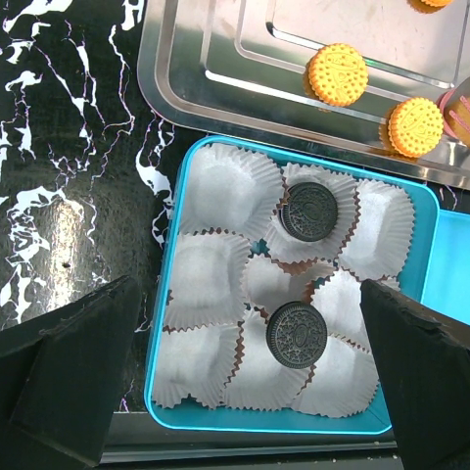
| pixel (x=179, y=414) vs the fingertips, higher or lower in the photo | lower |
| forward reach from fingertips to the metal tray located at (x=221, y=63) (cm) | 19.9 |
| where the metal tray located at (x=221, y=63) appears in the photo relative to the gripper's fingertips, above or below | above |
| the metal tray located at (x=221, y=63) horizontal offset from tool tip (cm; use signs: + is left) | 2.6 |
